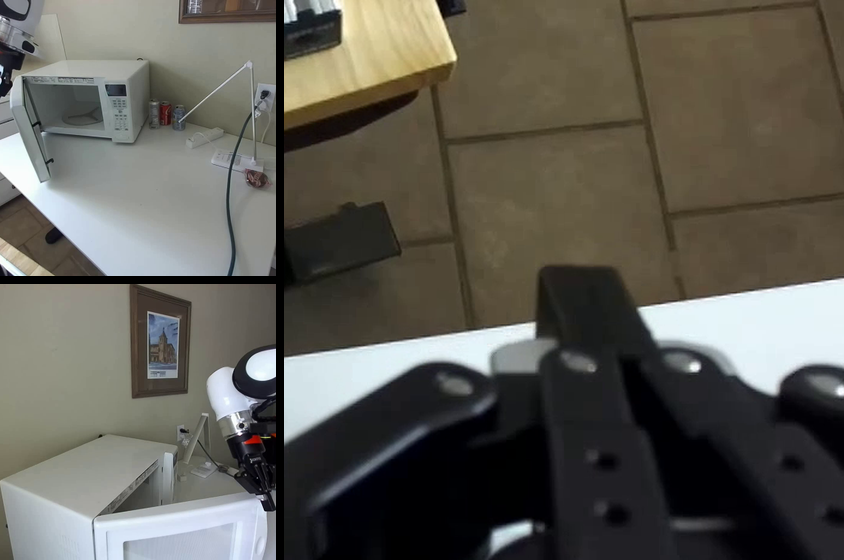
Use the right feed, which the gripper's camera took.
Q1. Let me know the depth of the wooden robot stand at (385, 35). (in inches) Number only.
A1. 19.5

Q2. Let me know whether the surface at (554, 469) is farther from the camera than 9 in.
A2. No.

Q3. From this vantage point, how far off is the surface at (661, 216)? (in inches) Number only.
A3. 53.5

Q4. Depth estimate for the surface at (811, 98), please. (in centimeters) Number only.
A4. 145.5

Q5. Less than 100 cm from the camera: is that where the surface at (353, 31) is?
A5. Yes.

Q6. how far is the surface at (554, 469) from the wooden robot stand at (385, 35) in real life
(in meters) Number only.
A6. 0.441

